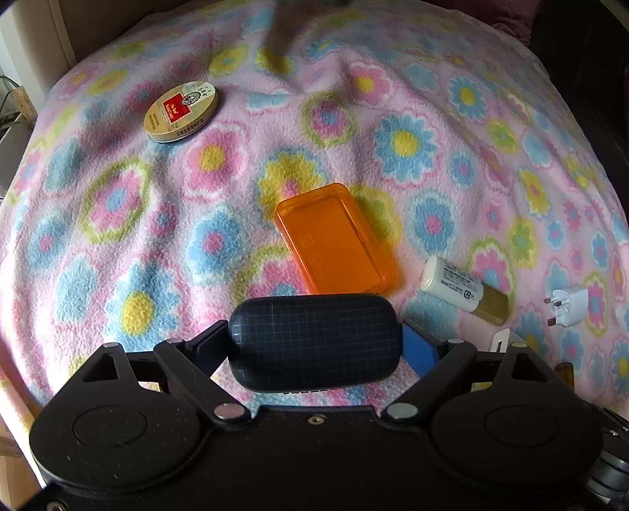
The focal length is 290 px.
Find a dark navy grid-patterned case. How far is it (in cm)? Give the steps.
Location: (314, 342)
Endpoints: (313, 294), (317, 391)
Apparent size = sqrt((317 - 313)**2 + (391 - 294)**2) = 97 px
Real size ~ 4.4 cm
Depth = focal length * real size / apparent size = 290 * 4.4 / 97 = 13.2 cm
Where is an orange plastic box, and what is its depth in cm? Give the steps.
Location: (333, 243)
Endpoints: (297, 266), (371, 229)
Apparent size = sqrt((371 - 297)**2 + (266 - 229)**2) = 83 px
Real size ~ 6.0 cm
Depth = focal length * real size / apparent size = 290 * 6.0 / 83 = 21.0 cm
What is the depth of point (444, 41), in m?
0.37
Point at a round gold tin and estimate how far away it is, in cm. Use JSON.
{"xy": [180, 112], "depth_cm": 21.3}
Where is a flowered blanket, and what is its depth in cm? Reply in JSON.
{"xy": [117, 204], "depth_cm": 19.4}
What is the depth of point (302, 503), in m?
0.04
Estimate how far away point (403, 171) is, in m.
0.24
